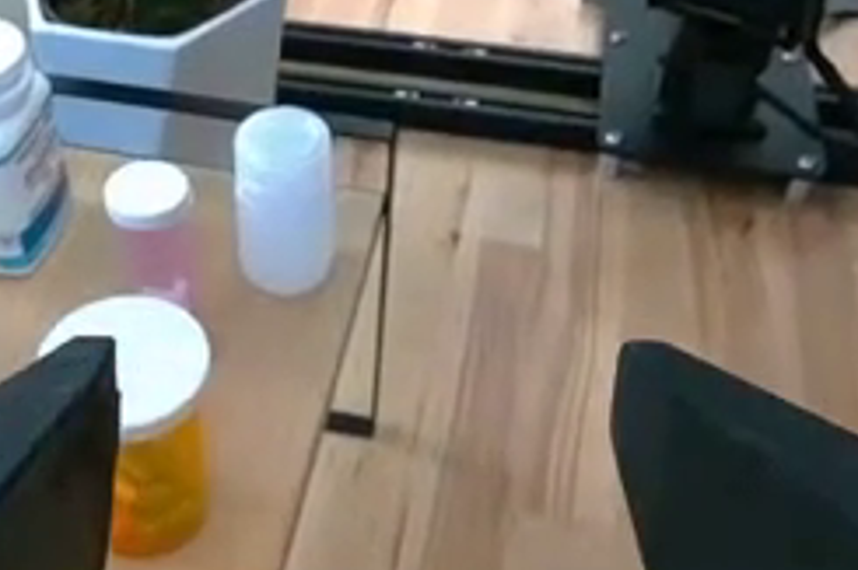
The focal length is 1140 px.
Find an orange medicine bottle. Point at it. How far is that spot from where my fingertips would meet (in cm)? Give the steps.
Where the fingertips would meet: at (393, 397), depth ≈ 11.0 cm
Orange medicine bottle: at (159, 505), depth ≈ 31.4 cm
Forward = object depth − fingertip depth = 31.4 − 11.0 = 20.4 cm
Right of the fingertips ≈ -4.6 cm
Down from the fingertips ≈ 6.6 cm
Straight-line distance = √(forward² + right² + down²) = √(20.4² + (-4.6)² + 6.6²) = 21.9 cm
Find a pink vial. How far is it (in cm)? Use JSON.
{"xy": [145, 194], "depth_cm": 36.1}
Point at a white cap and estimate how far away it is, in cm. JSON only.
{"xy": [152, 326], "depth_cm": 31.1}
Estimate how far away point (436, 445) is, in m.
0.535
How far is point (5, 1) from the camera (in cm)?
244.0
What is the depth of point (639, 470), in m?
0.101
